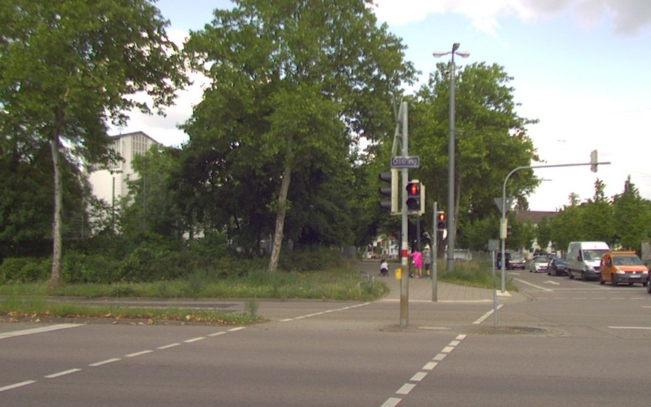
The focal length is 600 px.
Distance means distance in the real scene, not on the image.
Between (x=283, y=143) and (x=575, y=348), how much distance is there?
47.6 ft

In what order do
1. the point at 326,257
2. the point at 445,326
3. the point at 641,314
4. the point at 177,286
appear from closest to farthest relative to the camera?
the point at 445,326 → the point at 641,314 → the point at 177,286 → the point at 326,257

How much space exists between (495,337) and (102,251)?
24.9m

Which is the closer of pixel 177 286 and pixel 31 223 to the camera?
pixel 177 286

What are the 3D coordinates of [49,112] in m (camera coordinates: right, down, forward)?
(-8.98, -2.88, 19.68)

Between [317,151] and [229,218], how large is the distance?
9807mm

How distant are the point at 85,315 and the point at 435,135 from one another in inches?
1131

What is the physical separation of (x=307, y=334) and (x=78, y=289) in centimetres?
1496

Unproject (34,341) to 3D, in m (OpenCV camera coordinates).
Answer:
(-4.71, 2.17, 9.56)

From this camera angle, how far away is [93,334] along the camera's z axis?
10.6 meters

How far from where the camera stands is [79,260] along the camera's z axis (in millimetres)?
26823

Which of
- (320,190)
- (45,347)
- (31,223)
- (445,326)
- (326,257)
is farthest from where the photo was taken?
(320,190)

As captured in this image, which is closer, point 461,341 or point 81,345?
point 81,345

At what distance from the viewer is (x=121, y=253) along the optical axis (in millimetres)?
29943

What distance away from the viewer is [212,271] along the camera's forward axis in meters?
25.7

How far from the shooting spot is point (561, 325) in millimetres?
12245

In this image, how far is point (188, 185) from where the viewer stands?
107ft

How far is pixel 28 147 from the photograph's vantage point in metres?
29.9

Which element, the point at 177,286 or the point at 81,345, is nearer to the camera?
the point at 81,345

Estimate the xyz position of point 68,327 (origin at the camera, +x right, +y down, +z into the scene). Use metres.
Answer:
(-4.91, 2.31, 11.33)

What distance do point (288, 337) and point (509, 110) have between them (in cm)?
2986

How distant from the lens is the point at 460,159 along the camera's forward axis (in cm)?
3507

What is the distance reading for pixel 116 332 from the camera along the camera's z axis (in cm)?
1068
